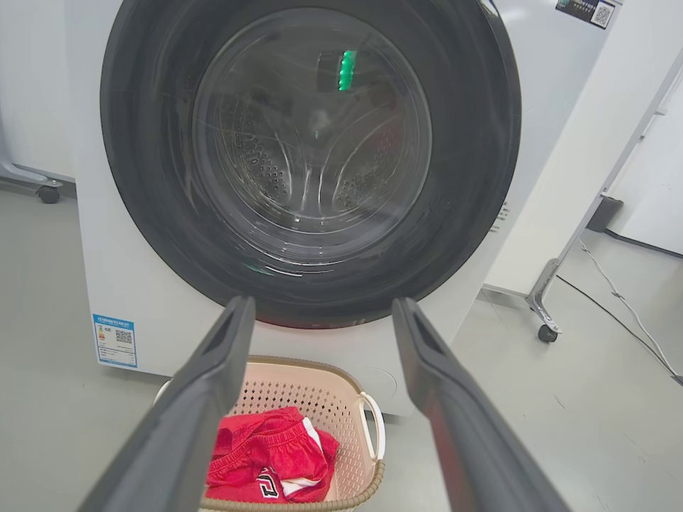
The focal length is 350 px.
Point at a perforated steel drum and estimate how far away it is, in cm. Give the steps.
Position in the image: (308, 163)
Edges: (224, 47), (397, 221)
Apparent span = sqrt((397 - 224)^2 + (221 - 47)^2) = 245 px
True span: about 29.4 cm
Distance from the camera = focal length * true span / apparent span = 350 * 29.4 / 245 = 42.0 cm
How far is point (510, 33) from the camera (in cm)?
35.6
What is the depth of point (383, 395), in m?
0.614
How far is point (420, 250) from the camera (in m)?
0.450
